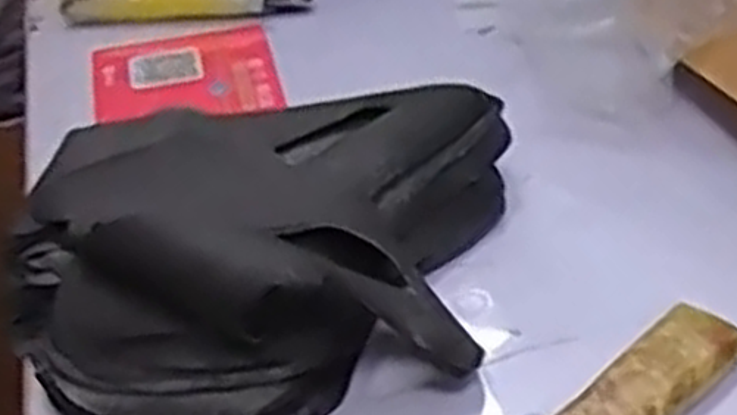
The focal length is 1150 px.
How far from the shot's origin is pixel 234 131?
62.5 cm

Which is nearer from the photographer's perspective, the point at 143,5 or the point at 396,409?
the point at 396,409

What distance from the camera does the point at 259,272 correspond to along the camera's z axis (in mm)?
470

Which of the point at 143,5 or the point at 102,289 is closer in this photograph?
the point at 102,289

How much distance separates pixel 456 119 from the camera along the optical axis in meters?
0.618

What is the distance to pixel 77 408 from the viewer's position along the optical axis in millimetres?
506

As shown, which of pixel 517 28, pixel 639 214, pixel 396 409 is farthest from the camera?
pixel 517 28

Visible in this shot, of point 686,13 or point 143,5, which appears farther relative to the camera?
point 143,5

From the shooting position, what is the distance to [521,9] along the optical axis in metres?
0.810

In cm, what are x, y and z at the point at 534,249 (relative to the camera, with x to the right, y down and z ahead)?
(9.0, 2.3, 62.0)

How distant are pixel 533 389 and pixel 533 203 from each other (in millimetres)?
149

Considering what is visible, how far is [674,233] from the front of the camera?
24.71 inches

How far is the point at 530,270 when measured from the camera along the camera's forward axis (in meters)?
0.610

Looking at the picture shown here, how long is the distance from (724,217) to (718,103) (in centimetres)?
7.6

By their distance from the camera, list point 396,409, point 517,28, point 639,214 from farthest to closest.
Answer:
point 517,28 > point 639,214 > point 396,409

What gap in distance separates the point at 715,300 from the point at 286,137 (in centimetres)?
24.2

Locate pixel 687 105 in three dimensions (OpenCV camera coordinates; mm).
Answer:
(187, -60, 676)

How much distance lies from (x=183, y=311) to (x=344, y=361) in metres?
0.082

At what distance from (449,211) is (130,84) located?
0.273 metres

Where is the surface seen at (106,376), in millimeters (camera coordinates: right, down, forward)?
(-116, 75, 506)

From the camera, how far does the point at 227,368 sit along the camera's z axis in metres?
0.495

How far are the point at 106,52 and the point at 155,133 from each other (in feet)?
0.706

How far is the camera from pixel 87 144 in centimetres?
62.2
